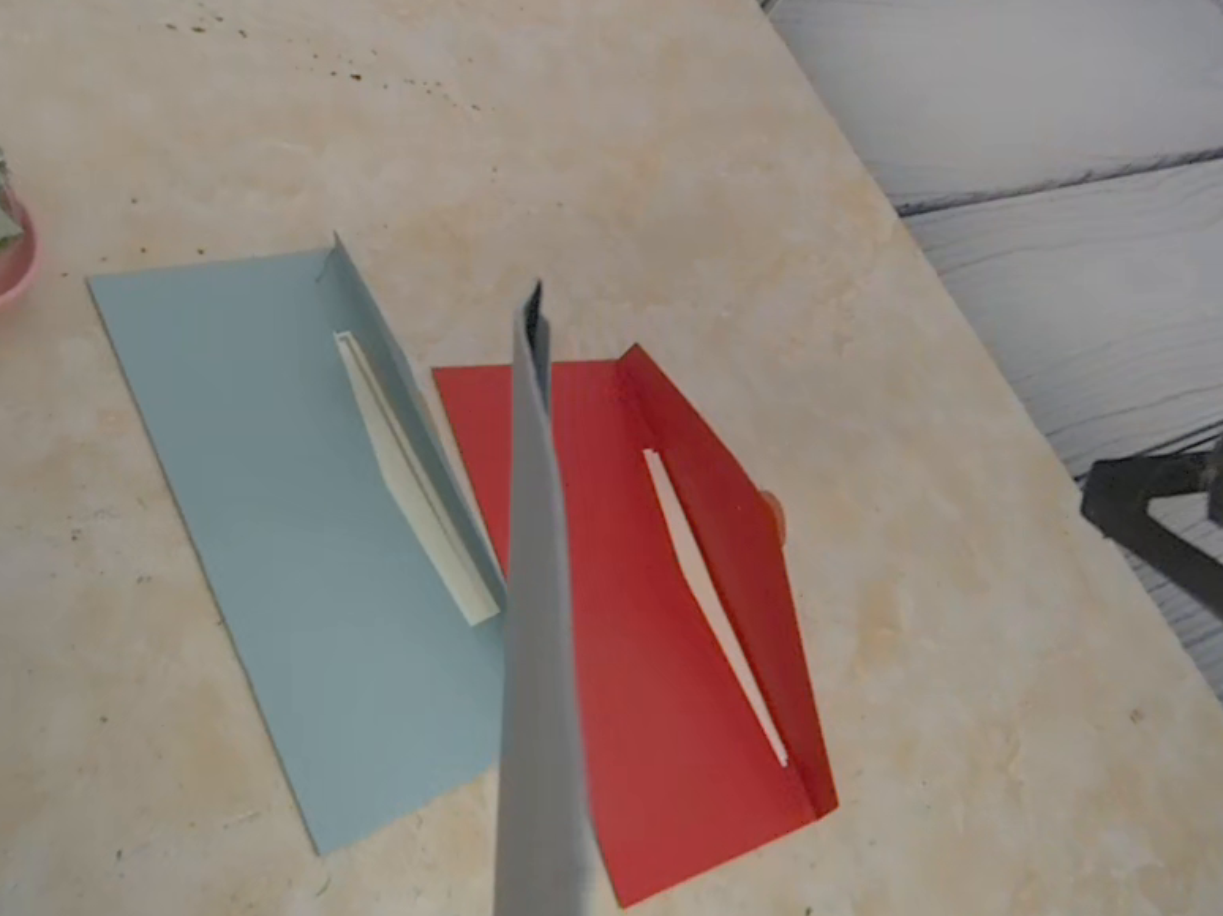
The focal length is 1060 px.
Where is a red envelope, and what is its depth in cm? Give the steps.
Location: (691, 785)
Opposite edges: (621, 357), (725, 860)
Size in pixels = sqrt((725 - 621)^2 + (860 - 357)^2) = 514 px
Actual size: about 21.4 cm
Distance = focal length * actual size / size in pixels = 1060 * 21.4 / 514 = 44.1 cm
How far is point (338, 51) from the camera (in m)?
0.54
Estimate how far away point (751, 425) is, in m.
0.56
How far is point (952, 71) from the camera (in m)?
0.73
